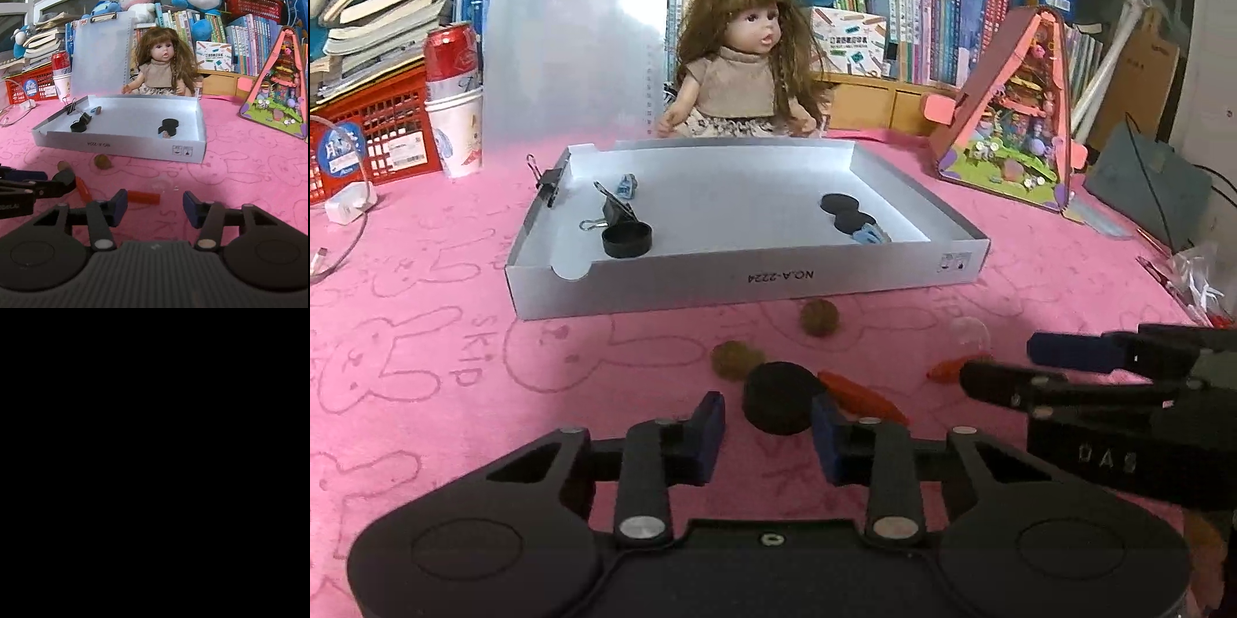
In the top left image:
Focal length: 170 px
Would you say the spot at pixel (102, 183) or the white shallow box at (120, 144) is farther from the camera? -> white shallow box at (120, 144)
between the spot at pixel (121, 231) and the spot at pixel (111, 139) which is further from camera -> spot at pixel (111, 139)
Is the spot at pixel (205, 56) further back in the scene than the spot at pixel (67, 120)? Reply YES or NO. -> YES.
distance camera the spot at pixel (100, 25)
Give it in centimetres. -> 45.9
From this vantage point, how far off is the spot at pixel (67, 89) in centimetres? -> 53.5
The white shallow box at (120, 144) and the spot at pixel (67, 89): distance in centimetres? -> 44.0
